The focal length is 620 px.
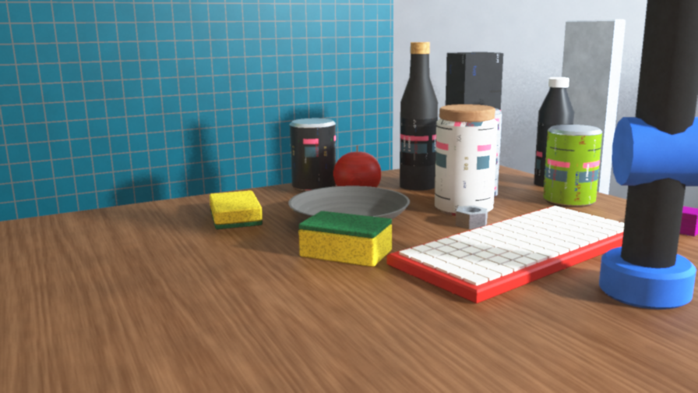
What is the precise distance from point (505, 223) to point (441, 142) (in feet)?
0.48

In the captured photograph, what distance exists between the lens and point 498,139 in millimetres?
923

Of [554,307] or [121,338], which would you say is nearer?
[121,338]

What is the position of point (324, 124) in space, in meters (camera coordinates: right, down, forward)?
(-0.038, -0.113, 0.977)

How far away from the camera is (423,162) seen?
39.01 inches

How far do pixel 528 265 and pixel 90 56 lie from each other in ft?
3.03

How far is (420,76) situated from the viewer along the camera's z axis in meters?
0.97

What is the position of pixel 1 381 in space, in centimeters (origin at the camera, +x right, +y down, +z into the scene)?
(-26.1, 13.9, 47.0)

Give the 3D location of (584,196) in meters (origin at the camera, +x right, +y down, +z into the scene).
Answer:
(0.337, -0.001, 0.891)

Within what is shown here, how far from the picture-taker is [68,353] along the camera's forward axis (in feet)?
1.67

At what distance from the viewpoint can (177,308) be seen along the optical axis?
1.935 feet

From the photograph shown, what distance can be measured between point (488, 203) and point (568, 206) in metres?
0.13

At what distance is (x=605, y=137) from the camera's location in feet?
7.01

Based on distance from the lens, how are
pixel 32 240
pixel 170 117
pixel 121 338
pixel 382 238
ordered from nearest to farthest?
pixel 121 338 < pixel 382 238 < pixel 32 240 < pixel 170 117

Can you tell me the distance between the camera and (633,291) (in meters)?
0.57

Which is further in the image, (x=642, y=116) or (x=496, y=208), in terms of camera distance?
(x=496, y=208)

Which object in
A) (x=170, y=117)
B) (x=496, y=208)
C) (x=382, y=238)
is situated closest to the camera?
(x=382, y=238)

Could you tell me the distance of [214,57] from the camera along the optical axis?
4.227ft

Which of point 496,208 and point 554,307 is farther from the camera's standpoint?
point 496,208

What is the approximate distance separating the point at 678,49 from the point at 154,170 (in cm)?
101.8

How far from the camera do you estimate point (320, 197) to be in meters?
0.90

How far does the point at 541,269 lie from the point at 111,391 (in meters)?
0.42

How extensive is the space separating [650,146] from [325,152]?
53.4cm
